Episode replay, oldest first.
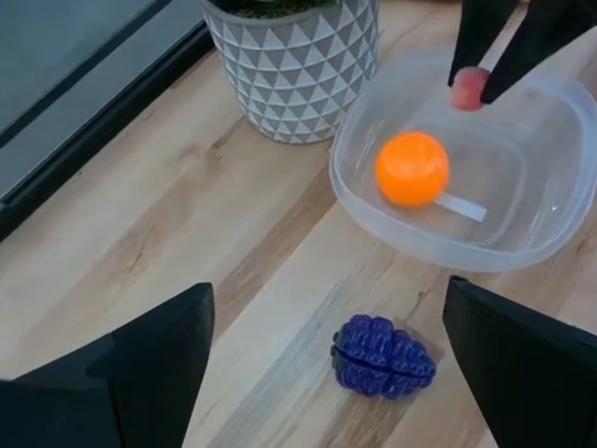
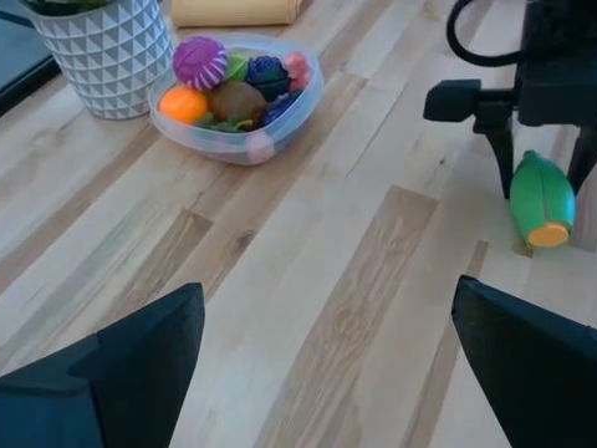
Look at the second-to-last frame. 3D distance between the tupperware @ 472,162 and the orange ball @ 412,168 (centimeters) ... 7.9
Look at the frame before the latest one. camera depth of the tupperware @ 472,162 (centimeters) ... 32.8
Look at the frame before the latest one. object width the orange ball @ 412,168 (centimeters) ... 5.1
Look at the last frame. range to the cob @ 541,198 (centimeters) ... 32.1
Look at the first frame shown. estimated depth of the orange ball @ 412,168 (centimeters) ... 28.1
